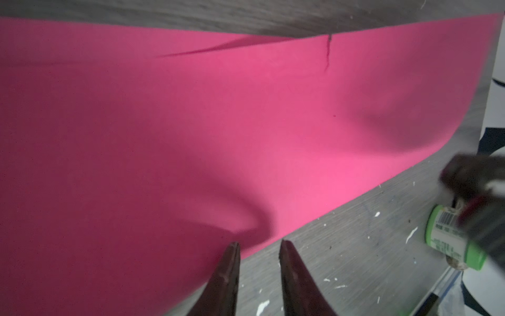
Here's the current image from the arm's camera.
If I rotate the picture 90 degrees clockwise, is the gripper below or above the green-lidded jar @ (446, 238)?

above

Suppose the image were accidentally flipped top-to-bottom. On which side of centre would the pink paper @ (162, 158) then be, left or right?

left

